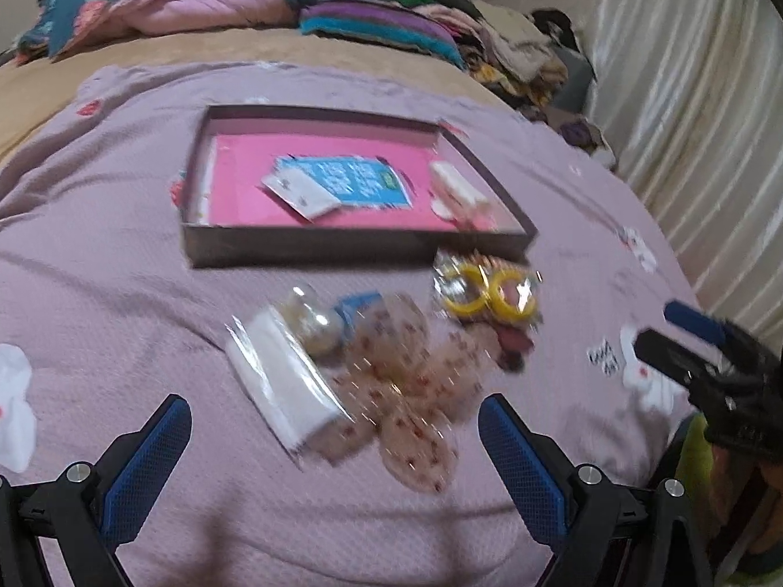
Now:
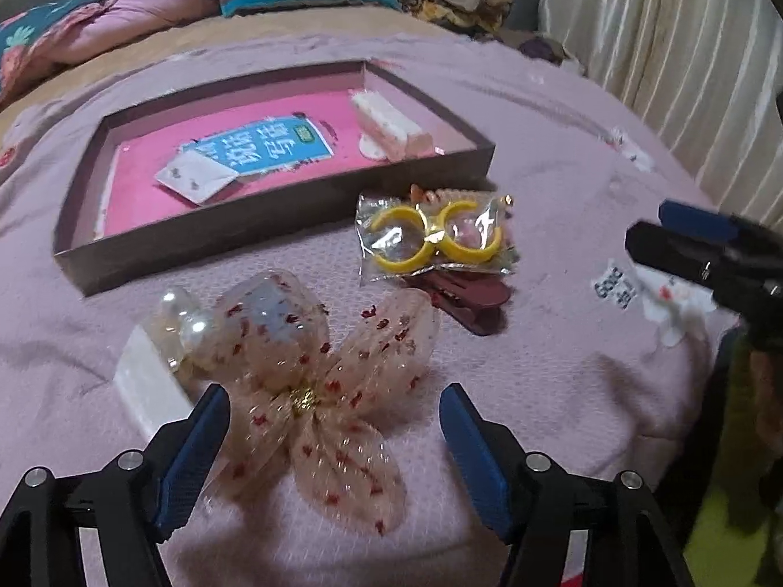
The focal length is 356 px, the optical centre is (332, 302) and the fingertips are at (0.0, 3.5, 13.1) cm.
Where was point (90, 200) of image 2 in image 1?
[197, 182]
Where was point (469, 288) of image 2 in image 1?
[502, 335]
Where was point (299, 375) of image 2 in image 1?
[401, 369]
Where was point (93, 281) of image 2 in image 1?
[206, 257]
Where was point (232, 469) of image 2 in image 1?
[344, 427]
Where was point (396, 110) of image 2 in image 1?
[465, 181]
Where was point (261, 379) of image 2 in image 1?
[376, 367]
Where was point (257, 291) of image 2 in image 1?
[393, 306]
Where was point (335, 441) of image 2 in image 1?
[415, 420]
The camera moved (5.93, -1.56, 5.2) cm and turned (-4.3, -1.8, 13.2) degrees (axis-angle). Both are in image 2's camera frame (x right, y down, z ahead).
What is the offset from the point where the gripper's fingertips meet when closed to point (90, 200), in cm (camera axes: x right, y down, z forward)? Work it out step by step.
Match in image 1: (197, 182)
Lens distortion: too large to triangulate
Depth by eye: about 22.5 cm
Right of the camera: about -19.2 cm
Down from the camera: about -8.1 cm
Offset = (right, down, depth) - fingertips = (-19.2, -8.1, 22.5) - (0.0, 3.5, 13.1) = (-19.2, -11.6, 9.4) cm
Between the fingers? no
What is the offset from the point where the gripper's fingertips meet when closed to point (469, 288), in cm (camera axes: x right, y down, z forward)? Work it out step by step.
Match in image 1: (502, 335)
Lens distortion: too large to triangulate
Depth by eye: about 17.4 cm
Right of the camera: about 7.1 cm
Down from the camera: about -0.7 cm
Offset = (right, down, depth) - fingertips = (7.1, -0.7, 17.4) - (0.0, 3.5, 13.1) = (7.1, -4.2, 4.3) cm
Between the fingers? no
